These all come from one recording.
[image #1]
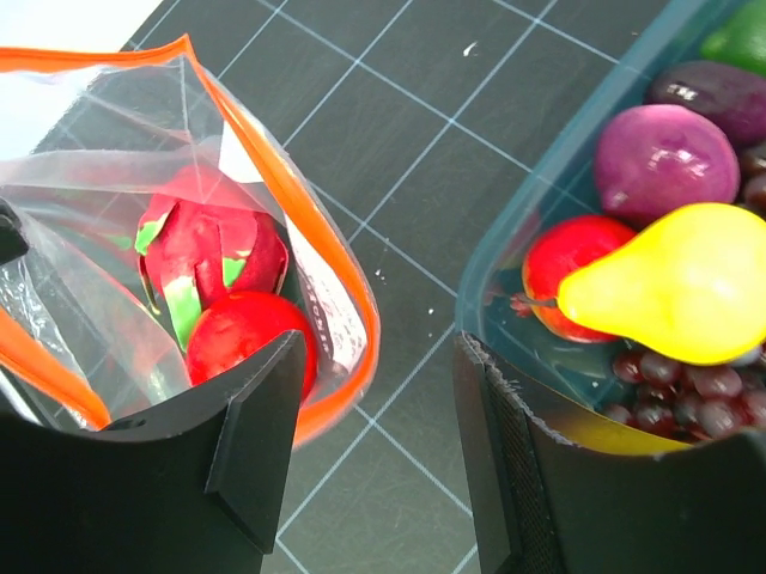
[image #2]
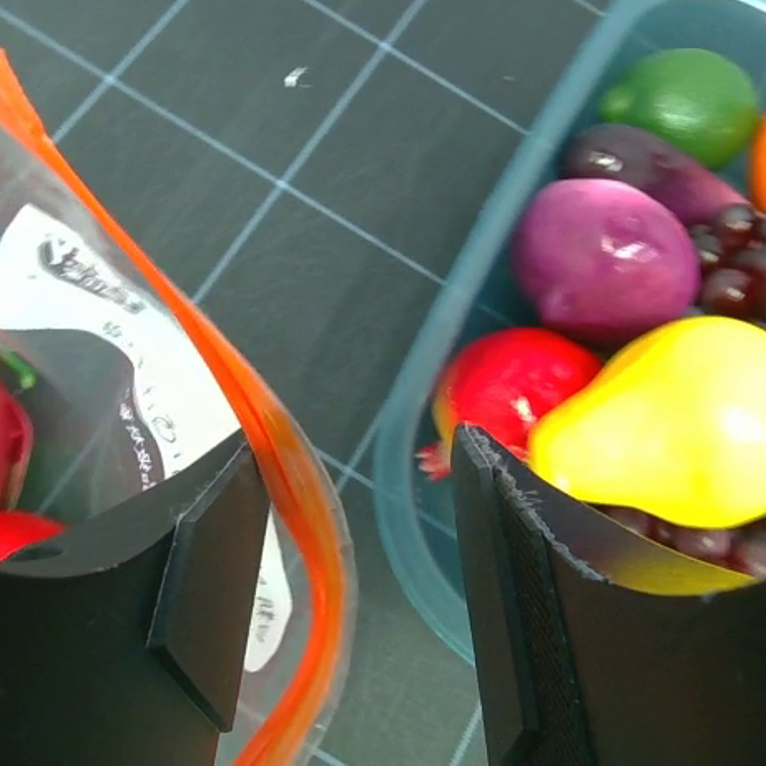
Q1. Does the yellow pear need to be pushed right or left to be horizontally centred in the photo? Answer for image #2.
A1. left

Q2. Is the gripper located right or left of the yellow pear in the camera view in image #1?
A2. left

